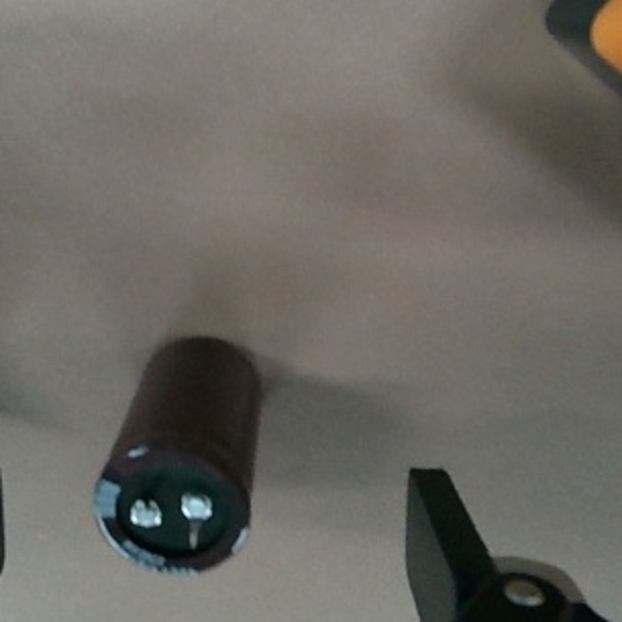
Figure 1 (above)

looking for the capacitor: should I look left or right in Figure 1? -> left
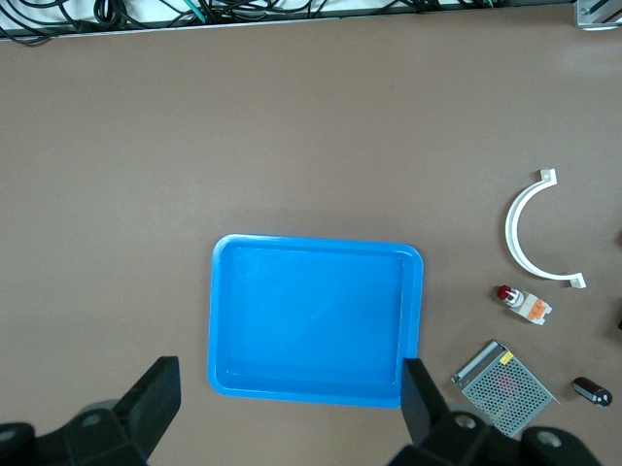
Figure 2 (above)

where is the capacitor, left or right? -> right
